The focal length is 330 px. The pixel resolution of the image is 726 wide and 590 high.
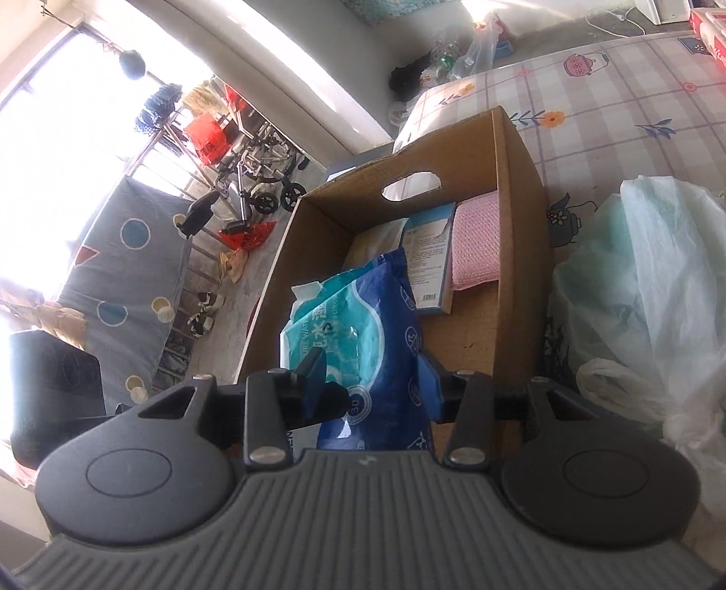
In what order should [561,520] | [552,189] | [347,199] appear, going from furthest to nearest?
[347,199], [552,189], [561,520]

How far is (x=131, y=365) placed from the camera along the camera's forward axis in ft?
6.060

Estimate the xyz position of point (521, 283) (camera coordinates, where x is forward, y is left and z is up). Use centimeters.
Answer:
(21.4, -10.4, -0.5)

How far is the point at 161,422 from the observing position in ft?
0.189

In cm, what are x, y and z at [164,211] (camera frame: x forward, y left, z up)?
(208.5, 144.5, 46.0)

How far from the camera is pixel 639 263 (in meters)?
0.166

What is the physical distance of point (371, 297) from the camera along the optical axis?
0.136 meters

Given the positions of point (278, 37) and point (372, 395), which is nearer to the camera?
point (372, 395)

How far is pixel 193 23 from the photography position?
1.120 meters

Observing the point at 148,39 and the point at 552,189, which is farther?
the point at 148,39

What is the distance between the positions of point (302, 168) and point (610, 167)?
6.889ft

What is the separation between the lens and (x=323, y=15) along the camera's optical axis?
1.336 metres

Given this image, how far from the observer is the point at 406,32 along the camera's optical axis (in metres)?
1.546

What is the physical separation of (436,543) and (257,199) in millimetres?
2297

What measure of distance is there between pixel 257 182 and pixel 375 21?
3.850ft

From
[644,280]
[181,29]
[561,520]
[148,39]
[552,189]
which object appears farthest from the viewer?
[148,39]

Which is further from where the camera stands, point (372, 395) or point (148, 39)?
point (148, 39)

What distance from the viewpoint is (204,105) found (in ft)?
7.267

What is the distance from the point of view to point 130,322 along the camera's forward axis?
6.143 ft

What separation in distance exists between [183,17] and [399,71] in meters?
1.203

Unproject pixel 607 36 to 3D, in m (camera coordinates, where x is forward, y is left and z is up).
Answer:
(0.933, -1.074, 1.075)

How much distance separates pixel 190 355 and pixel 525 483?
8.546ft

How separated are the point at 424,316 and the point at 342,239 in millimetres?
174
